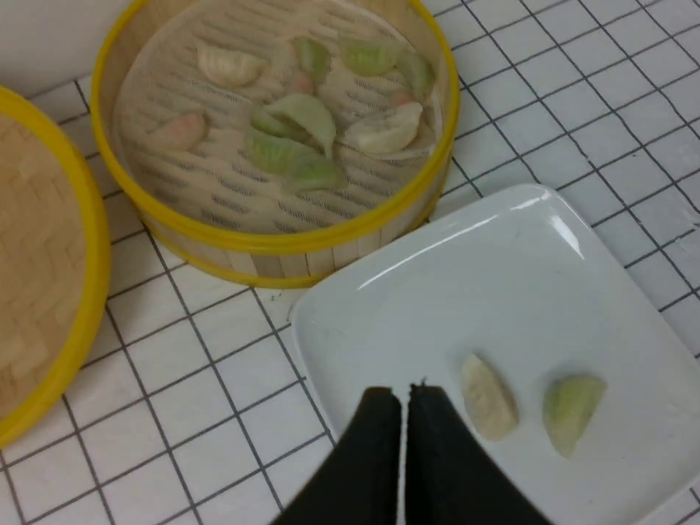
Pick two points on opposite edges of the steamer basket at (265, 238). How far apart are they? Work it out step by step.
Actual size ≈ 23.5 cm
Opposite edges: (98, 144), (451, 144)
Apparent size = 451 − 98 = 353 px
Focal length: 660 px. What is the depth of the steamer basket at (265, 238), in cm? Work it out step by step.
Depth = focal length × actual size / apparent size = 660 × 23.5 / 353 = 43.9 cm
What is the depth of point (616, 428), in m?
0.441
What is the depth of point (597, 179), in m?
0.530
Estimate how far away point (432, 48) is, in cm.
49.6
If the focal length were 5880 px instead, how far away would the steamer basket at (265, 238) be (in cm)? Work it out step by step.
Depth = focal length × actual size / apparent size = 5880 × 23.5 / 353 = 391.4 cm
